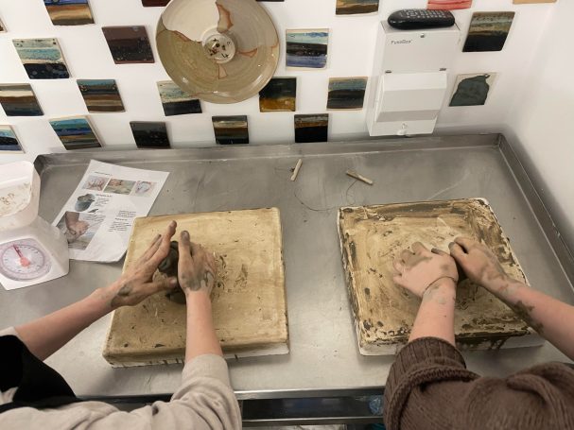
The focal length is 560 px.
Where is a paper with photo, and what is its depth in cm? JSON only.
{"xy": [107, 210], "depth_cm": 136.0}
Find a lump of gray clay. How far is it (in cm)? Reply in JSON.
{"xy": [172, 271], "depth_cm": 113.9}
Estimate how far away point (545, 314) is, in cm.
101.6
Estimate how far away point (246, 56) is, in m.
1.276
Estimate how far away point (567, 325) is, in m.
0.990
